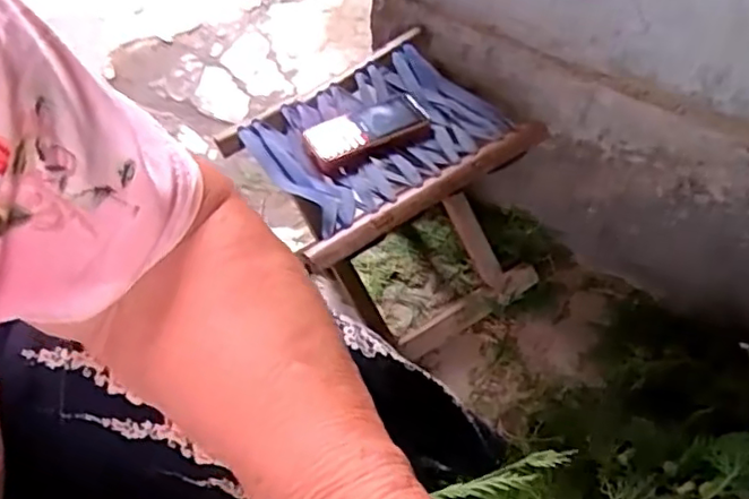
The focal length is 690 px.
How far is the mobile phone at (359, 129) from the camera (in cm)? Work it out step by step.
Edge pixels: (307, 154), (423, 110)
True size across the line of sight: about 12.7 cm
Size in pixels = sqrt((423 - 307)^2 + (154 - 110)^2) = 124 px
Depth = focal length * true size / size in pixels = 690 * 12.7 / 124 = 70.7 cm
